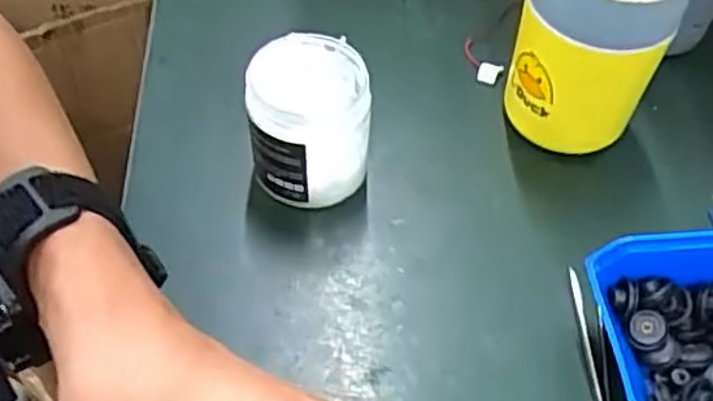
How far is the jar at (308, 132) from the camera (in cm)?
46.9
